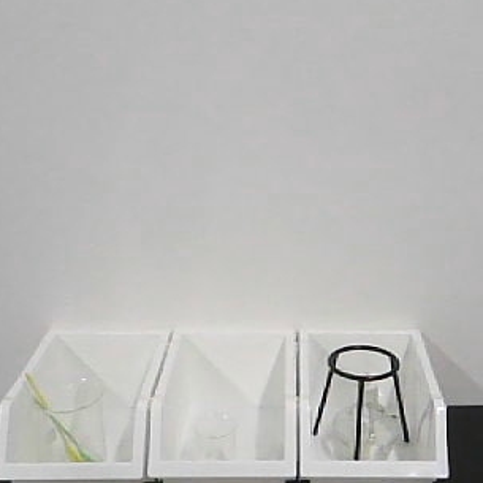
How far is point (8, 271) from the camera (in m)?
0.960
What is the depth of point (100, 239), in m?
0.938
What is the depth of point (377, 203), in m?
0.924
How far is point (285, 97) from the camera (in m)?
0.875
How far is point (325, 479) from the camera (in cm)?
81.5
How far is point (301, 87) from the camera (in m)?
0.871
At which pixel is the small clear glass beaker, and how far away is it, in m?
(216, 428), 0.972 m
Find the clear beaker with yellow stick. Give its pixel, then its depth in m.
(76, 418), 0.989 m
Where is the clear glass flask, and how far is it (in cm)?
(380, 442), 91.0 cm
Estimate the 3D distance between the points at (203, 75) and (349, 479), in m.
0.469
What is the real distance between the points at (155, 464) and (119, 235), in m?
0.295
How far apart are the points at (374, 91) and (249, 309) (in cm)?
30.2
